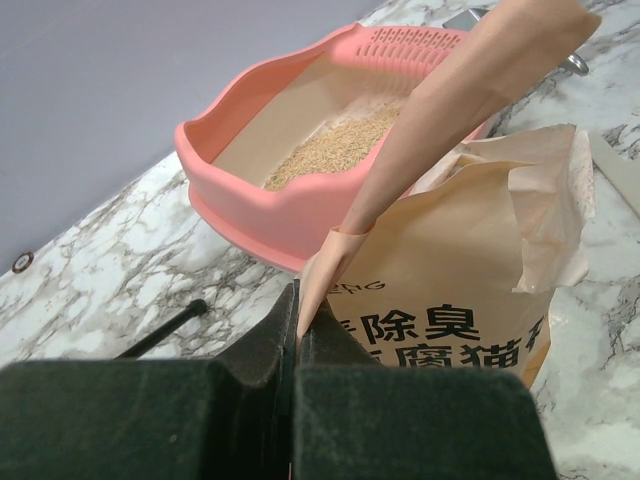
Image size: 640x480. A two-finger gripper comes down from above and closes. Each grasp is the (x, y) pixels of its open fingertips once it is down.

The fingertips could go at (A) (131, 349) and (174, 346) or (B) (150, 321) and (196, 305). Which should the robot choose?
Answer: A

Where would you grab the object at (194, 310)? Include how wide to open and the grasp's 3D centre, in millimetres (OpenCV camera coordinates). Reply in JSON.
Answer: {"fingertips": [[143, 379], [166, 301]], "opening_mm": 81, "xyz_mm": [-167, 93, 389]}

